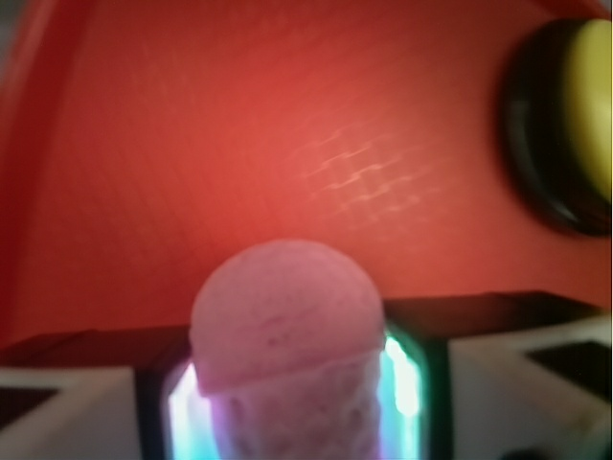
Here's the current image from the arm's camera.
Q: Could you estimate how far point (108,83) is from the camera? Tell me briefly.
A: Its depth is about 11.0 cm.
Q: Depth of point (339,29) from the viewer? Tell me briefly.
A: 10.9 cm or so.
Q: How far into the scene is point (578,83), counting from the camera? Tell me briefly.
A: Estimated at 8.0 cm.
Q: Estimate how far point (108,83) lies from point (241,199) in the physical scene. Tell me briefly.
A: They're about 6.5 cm apart.
